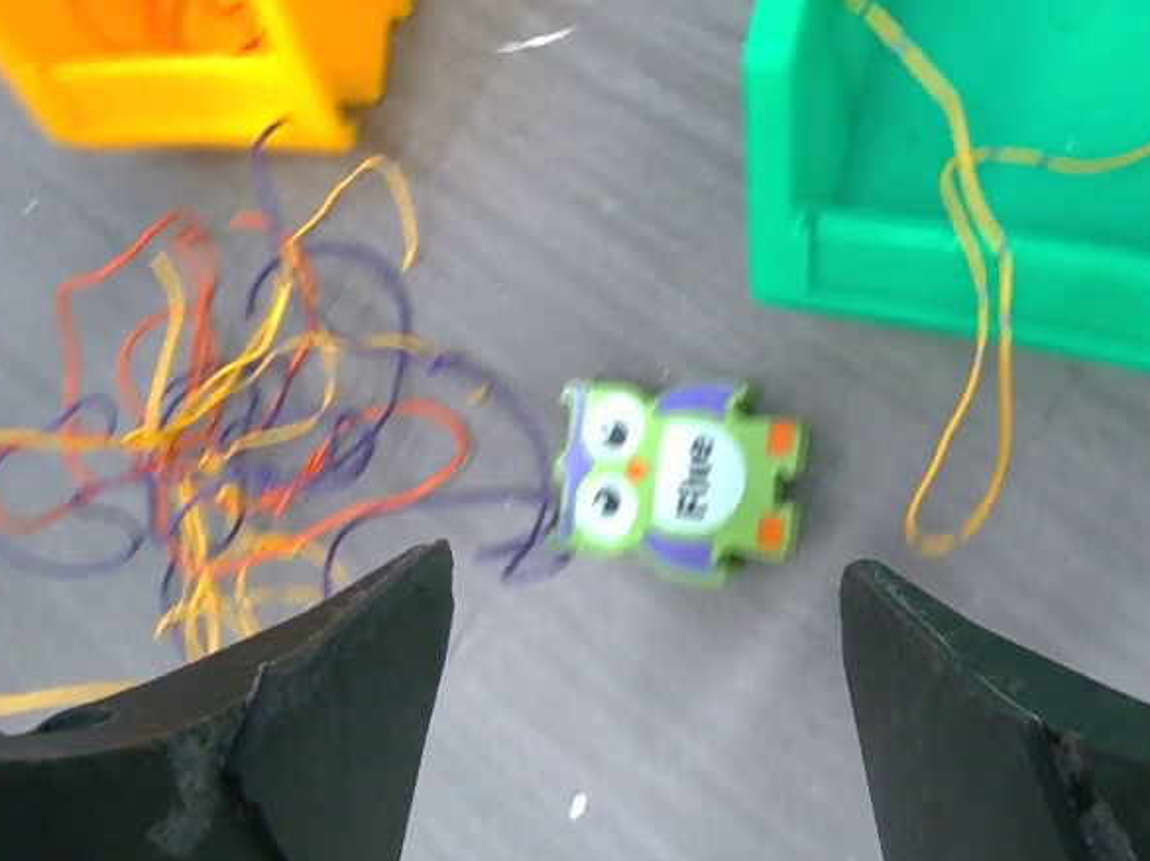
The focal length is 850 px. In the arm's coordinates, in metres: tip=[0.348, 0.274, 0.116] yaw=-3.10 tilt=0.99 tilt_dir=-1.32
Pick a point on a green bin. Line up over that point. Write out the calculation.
Green bin: pixel (1068, 73)
Going straight down, the gripper lands at: (741, 559)
Error right in the image ~ 0.087 m
Error up in the image ~ 0.127 m
Image right, in the arm's axes = (cos(yaw), sin(yaw)) = (cos(-3.10), sin(-3.10)) = (-0.999, -0.042)
Image up, in the arm's axes = (-sin(yaw), cos(yaw)) = (0.042, -0.999)
Move = error right * image right + error up * image up = 0.087 * (-0.999, -0.042) + 0.127 * (0.042, -0.999) = (-0.082, -0.131) m
Target = tip + move = (0.348, 0.274) + (-0.082, -0.131) = (0.266, 0.143) m
Distance to move = sqrt((-0.082)**2 + (-0.131)**2) = 0.155 m
Lined up before the move (within 0.02 m)? 0.155 >= 0.02, so no
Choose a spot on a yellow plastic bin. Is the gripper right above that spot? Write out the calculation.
Yellow plastic bin: pixel (136, 73)
Going straight down, the gripper lands at: (741, 559)
Error right in the image ~ -0.181 m
Error up in the image ~ 0.149 m
Image right, in the arm's axes = (cos(yaw), sin(yaw)) = (cos(-3.10), sin(-3.10)) = (-0.999, -0.042)
Image up, in the arm's axes = (-sin(yaw), cos(yaw)) = (0.042, -0.999)
Move = error right * image right + error up * image up = -0.181 * (-0.999, -0.042) + 0.149 * (0.042, -0.999) = (0.187, -0.141) m
Target = tip + move = (0.348, 0.274) + (0.187, -0.141) = (0.535, 0.133) m
Distance to move = sqrt(0.187**2 + (-0.141)**2) = 0.234 m
Lined up (within 0.02 m)? 0.234 >= 0.02, so no
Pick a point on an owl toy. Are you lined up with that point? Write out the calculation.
Owl toy: pixel (681, 466)
Going straight down, the gripper lands at: (741, 559)
Error right in the image ~ -0.015 m
Error up in the image ~ 0.026 m
Image right, in the arm's axes = (cos(yaw), sin(yaw)) = (cos(-3.10), sin(-3.10)) = (-0.999, -0.042)
Image up, in the arm's axes = (-sin(yaw), cos(yaw)) = (0.042, -0.999)
Move = error right * image right + error up * image up = -0.015 * (-0.999, -0.042) + 0.026 * (0.042, -0.999) = (0.016, -0.025) m
Target = tip + move = (0.348, 0.274) + (0.016, -0.025) = (0.364, 0.249) m
Distance to move = sqrt(0.016**2 + (-0.025)**2) = 0.030 m
Lined up (within 0.02 m)? 0.030 >= 0.02, so no
